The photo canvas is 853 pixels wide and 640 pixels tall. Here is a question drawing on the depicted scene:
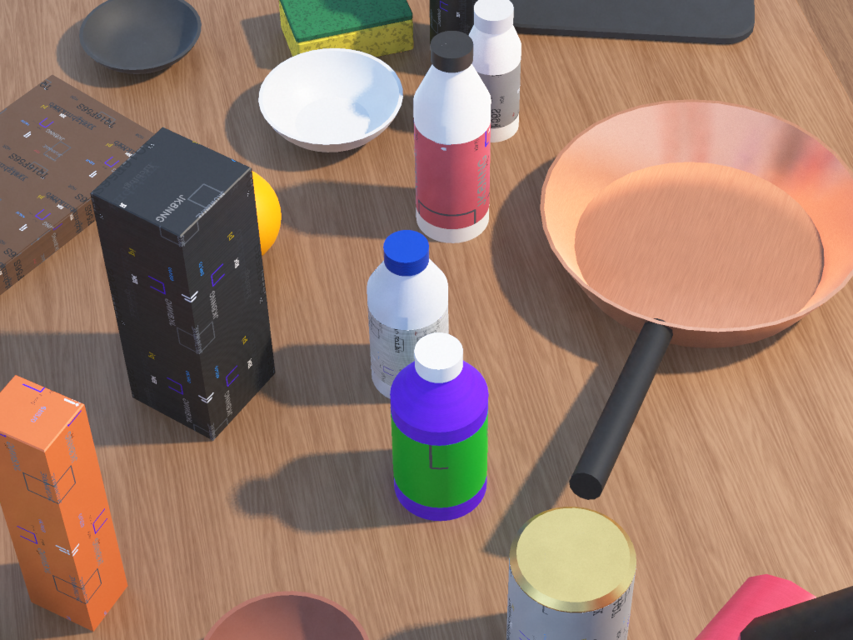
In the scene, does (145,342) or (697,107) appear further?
(697,107)

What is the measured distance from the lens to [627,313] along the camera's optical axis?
129.3 cm

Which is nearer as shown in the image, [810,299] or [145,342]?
[145,342]

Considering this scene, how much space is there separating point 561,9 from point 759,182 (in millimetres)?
250

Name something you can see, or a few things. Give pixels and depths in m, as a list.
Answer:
- box [57, 504]: 1.075 m

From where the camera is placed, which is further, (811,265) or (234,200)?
(811,265)

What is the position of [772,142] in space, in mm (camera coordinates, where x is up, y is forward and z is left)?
(137, 1427, -266)

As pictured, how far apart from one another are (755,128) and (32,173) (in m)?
0.556

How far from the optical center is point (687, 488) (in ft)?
4.087

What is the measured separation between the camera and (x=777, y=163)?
142.9cm

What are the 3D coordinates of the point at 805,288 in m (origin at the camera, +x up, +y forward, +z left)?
(0.023, 1.360, -0.278)

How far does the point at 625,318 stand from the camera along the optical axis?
1.315 m

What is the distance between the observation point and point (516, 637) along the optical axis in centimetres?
111.4

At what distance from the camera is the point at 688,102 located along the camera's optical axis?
1.436 metres

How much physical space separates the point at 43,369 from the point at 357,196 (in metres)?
0.280

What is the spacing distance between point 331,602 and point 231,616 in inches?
2.44

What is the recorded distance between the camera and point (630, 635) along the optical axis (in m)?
1.170

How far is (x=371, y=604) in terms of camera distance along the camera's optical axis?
118.8 cm
